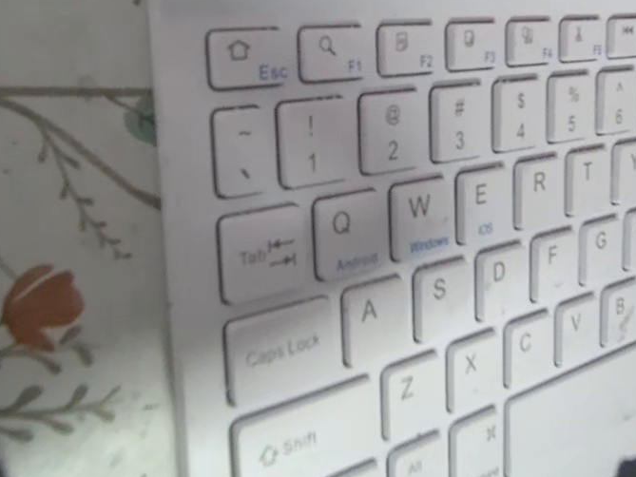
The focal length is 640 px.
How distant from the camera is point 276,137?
0.10 metres

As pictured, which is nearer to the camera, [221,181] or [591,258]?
[221,181]

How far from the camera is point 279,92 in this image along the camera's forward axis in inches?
4.08

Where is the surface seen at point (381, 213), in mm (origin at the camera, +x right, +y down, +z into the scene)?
(12, -5, 118)

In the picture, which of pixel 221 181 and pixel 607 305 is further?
pixel 607 305

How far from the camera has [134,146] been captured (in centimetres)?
9.6

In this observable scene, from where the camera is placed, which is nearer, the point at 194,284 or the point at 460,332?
the point at 194,284

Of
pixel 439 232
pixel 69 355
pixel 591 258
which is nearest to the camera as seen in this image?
pixel 69 355

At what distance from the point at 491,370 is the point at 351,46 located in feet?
0.24

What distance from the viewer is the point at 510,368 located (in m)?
0.14

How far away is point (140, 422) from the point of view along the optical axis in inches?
4.14

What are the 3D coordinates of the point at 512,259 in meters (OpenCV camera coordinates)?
(0.042, 0.003, 0.138)

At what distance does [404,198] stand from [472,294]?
0.088 ft

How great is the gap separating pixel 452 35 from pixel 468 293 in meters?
0.05

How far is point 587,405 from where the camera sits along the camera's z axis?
0.16 meters

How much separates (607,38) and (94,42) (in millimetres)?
114

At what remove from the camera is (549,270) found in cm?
14.4

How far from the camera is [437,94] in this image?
4.75 inches

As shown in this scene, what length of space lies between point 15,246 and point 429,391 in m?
0.08

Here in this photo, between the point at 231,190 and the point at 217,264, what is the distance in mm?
11

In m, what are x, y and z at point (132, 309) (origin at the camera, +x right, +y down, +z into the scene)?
(-0.028, 0.009, 0.101)

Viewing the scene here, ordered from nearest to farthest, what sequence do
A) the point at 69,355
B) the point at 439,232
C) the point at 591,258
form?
the point at 69,355 → the point at 439,232 → the point at 591,258

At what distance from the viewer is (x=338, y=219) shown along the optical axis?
11.3cm
